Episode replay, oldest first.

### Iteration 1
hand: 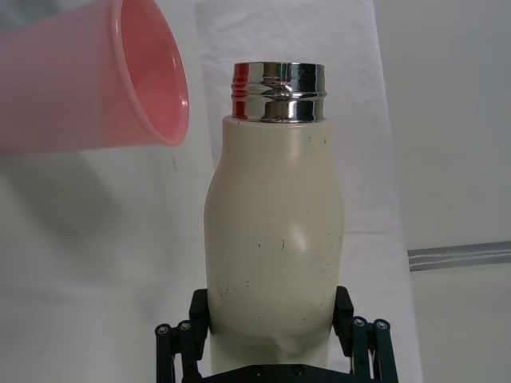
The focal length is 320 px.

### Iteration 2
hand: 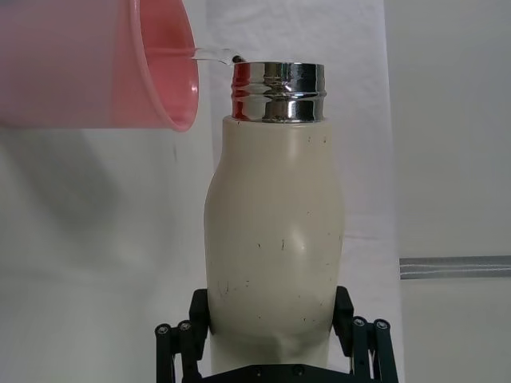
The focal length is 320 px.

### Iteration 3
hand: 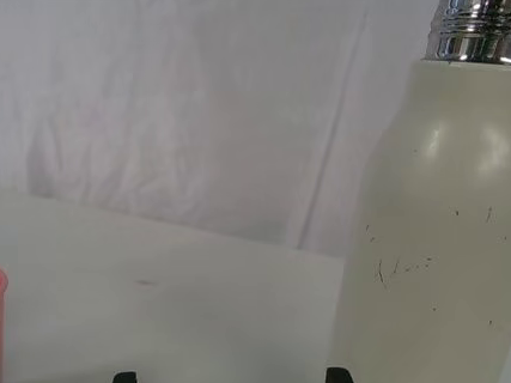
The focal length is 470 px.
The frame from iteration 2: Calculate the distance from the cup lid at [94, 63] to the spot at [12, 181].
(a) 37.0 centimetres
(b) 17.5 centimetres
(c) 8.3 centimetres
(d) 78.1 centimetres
c
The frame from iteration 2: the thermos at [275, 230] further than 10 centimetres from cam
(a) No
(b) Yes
b
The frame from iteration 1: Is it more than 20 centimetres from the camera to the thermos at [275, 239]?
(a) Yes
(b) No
b
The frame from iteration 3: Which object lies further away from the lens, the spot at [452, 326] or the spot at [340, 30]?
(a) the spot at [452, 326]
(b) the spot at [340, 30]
b
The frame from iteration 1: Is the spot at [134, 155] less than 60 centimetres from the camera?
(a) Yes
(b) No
a
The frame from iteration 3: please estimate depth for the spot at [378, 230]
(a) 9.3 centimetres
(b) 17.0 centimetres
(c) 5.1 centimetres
b
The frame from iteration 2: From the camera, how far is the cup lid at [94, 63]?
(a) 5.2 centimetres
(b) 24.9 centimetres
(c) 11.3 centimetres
c
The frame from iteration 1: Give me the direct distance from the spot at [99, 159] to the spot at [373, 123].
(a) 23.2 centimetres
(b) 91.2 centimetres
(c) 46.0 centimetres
c
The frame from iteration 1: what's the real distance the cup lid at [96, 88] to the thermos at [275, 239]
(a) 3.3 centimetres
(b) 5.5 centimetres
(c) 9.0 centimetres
c
